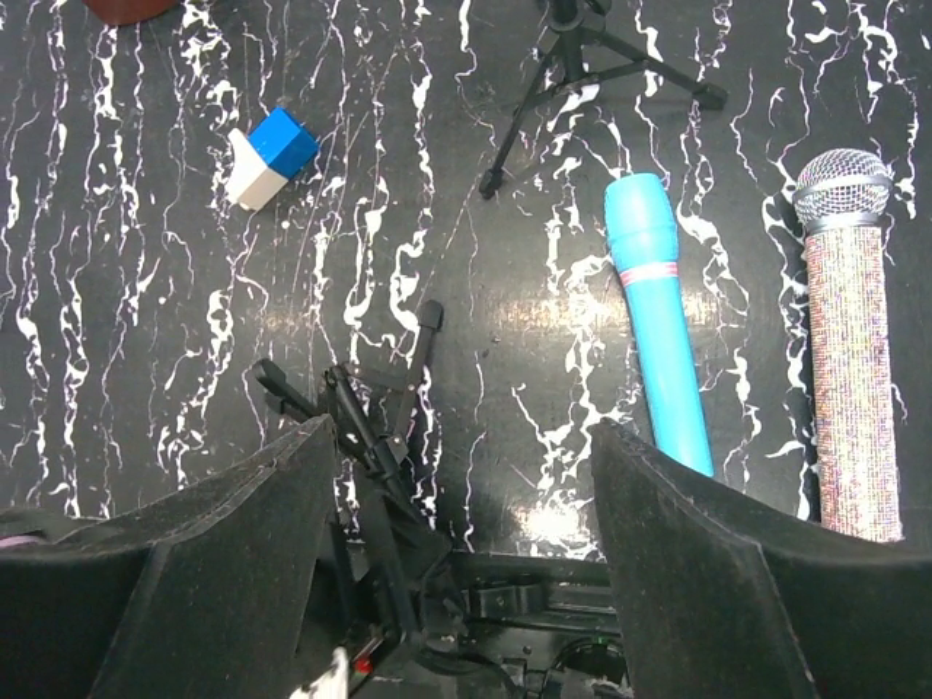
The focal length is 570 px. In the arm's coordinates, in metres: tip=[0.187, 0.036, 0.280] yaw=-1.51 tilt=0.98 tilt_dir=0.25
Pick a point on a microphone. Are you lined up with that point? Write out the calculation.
Microphone: at (638, 214)
Where the gripper would land if it went straight down: (565, 416)
Gap right in the image ≈ 0.053 m
Gap up in the image ≈ 0.130 m
Image right, in the arm's axes = (cos(yaw), sin(yaw)) = (cos(-1.51), sin(-1.51)) = (0.061, -0.998)
Image up, in the arm's axes = (-sin(yaw), cos(yaw)) = (0.998, 0.061)
Move = gap right * image right + gap up * image up = 0.053 * (0.061, -0.998) + 0.130 * (0.998, 0.061) = (0.133, -0.045) m
Target = tip + move = (0.187, 0.036) + (0.133, -0.045) = (0.320, -0.009) m
Length of the move = sqrt(0.133^2 + (-0.045)^2) = 0.140 m
Lined up (within 0.02 m)? 0.140 >= 0.02, so no
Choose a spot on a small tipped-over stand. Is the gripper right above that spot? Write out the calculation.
Small tipped-over stand: at (577, 28)
Where the gripper would land if it went straight down: (565, 416)
Gap right in the image ≈ 0.019 m
Gap up in the image ≈ 0.233 m
Image right, in the arm's axes = (cos(yaw), sin(yaw)) = (cos(-1.51), sin(-1.51)) = (0.061, -0.998)
Image up, in the arm's axes = (-sin(yaw), cos(yaw)) = (0.998, 0.061)
Move = gap right * image right + gap up * image up = 0.019 * (0.061, -0.998) + 0.233 * (0.998, 0.061) = (0.234, -0.005) m
Target = tip + move = (0.187, 0.036) + (0.234, -0.005) = (0.421, 0.031) m
Length of the move = sqrt(0.234^2 + (-0.005)^2) = 0.234 m
Lined up (within 0.02 m)? 0.234 >= 0.02, so no
